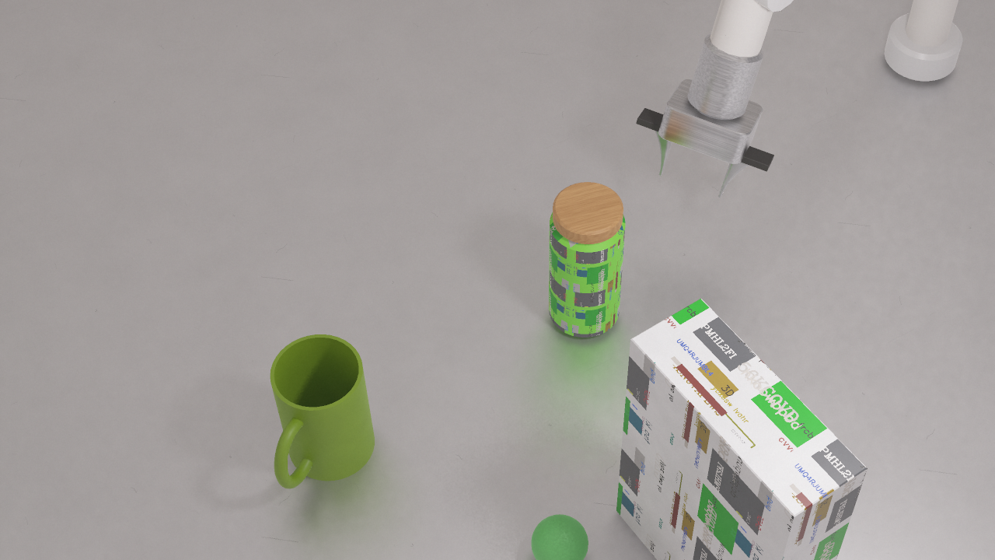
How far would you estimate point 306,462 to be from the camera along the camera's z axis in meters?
1.123

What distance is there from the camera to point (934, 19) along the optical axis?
1362mm

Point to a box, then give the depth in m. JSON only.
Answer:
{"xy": [726, 452], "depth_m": 0.900}

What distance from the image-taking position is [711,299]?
1249 millimetres

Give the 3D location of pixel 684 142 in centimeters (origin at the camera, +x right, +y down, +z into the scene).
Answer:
(15.1, -11.1, 116.8)

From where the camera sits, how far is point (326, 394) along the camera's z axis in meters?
1.168

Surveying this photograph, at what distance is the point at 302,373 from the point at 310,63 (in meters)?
0.425

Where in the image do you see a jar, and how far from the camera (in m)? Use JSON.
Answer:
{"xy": [585, 259], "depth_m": 1.138}

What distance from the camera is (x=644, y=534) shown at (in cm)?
109.2

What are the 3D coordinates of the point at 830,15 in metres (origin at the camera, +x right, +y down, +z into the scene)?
(0.339, -0.269, 1.472)

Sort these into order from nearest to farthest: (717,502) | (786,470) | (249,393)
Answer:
(786,470)
(717,502)
(249,393)

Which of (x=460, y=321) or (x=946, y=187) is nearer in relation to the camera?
(x=460, y=321)

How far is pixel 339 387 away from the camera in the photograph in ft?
3.803

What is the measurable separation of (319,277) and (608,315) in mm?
260

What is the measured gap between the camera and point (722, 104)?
1.145 m

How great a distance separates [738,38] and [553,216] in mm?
198

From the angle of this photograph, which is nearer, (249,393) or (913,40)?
(249,393)

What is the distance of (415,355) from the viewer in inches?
47.99

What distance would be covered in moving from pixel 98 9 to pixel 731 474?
0.912 meters
